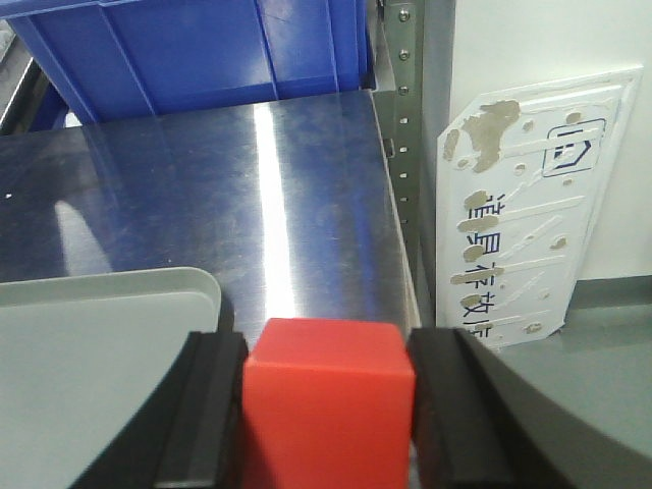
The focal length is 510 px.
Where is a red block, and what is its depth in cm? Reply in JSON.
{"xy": [329, 384], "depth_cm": 9.8}
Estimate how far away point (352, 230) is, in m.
0.385
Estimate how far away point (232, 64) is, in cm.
51.6
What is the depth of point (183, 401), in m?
0.090
